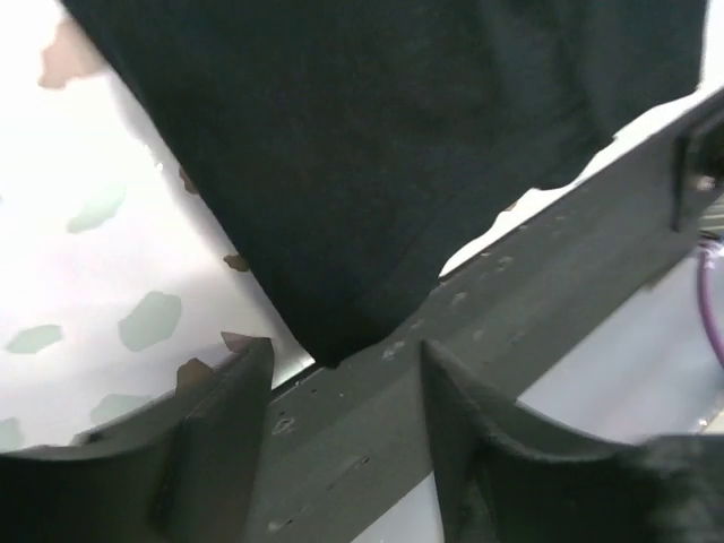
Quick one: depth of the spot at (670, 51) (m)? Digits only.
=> 0.215
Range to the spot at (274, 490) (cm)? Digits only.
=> 17.6
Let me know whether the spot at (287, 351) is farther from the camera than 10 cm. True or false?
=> true
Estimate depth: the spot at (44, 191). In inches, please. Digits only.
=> 3.9
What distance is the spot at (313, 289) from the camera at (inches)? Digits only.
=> 5.9
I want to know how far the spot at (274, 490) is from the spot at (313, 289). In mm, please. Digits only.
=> 88
